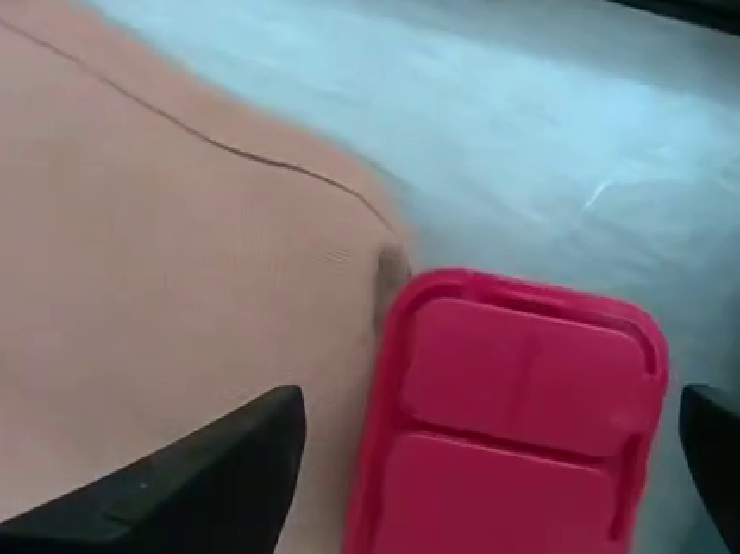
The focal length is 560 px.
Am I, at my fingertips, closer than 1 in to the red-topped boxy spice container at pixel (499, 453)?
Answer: yes
